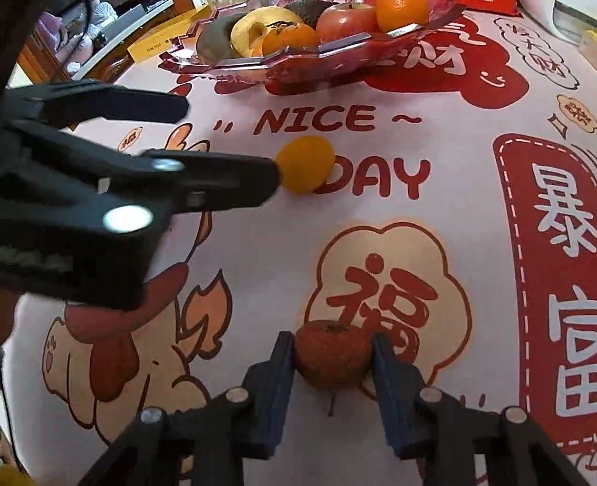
The photo places the small wrinkled red fruit seen at x=331, y=362 at a depth of 9.9 cm.
Measured in 3D, the distance from pixel x=184, y=293 to the small wrinkled red fruit seen at x=331, y=362 is 10.2 cm.
Pixel x=464, y=80 is at a depth of 19.5 cm.
